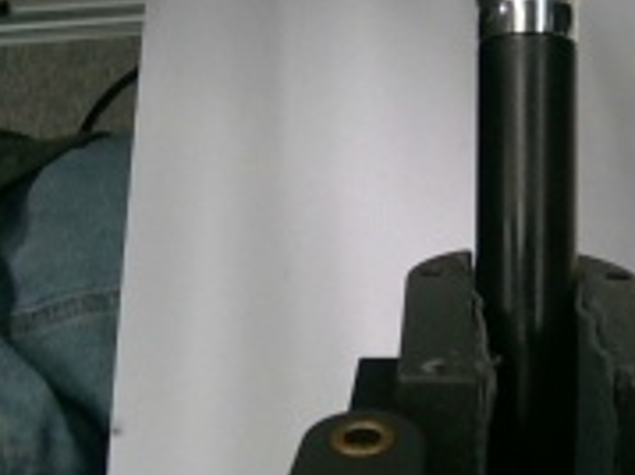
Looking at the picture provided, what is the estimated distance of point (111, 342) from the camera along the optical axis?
0.328 meters

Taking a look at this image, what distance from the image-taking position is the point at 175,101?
256 mm

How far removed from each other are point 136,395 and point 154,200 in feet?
0.198

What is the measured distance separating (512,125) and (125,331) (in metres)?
0.150

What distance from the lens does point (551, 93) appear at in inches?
3.37

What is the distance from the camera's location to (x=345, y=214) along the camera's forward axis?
0.739 ft

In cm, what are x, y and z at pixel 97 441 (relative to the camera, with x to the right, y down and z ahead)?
(-8.4, 8.0, 31.4)

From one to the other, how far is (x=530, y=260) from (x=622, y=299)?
0.039ft

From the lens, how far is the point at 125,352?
0.209 metres

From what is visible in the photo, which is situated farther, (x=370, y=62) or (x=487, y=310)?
(x=370, y=62)

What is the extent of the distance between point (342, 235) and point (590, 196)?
0.073 meters

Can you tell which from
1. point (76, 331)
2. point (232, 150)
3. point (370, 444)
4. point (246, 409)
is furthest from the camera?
point (76, 331)

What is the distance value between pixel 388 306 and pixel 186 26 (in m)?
0.129

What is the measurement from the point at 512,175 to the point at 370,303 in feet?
0.409

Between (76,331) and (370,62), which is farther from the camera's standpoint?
(76,331)

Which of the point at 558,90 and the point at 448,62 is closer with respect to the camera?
the point at 558,90

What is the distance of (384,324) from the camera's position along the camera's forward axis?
0.204 meters

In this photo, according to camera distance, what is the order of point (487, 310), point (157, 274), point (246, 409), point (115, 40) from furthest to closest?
point (115, 40) > point (157, 274) > point (246, 409) > point (487, 310)

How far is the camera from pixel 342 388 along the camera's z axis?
0.644 feet

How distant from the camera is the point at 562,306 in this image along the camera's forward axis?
87 mm

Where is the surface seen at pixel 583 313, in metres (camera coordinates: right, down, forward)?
(0.030, 0.009, 0.084)

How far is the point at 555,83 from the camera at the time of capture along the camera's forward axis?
8.6 centimetres

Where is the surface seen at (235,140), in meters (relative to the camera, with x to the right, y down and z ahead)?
(-0.024, -0.030, 0.245)
